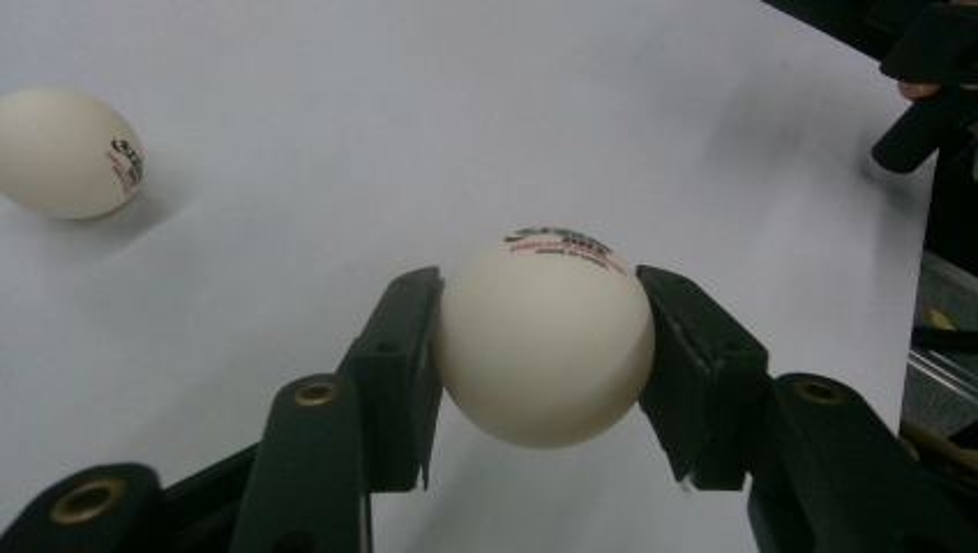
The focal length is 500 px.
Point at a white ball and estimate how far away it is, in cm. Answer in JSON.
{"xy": [543, 342], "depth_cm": 6.9}
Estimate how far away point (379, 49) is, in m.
0.257
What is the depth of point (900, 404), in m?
0.201
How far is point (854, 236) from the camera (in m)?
0.255
